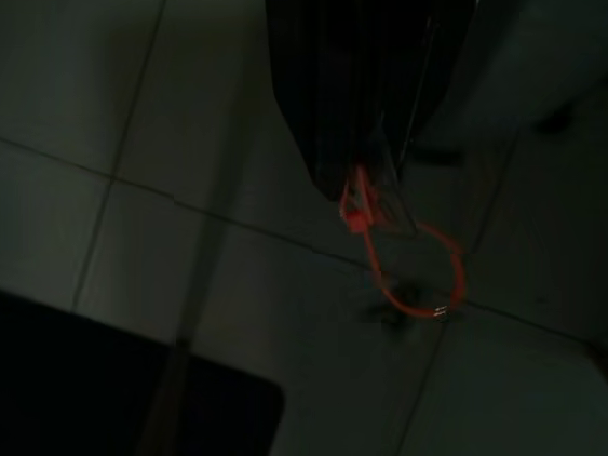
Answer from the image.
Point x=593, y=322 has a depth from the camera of 764 mm.
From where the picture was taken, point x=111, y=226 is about 744 mm away.
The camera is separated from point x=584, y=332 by 764 mm.
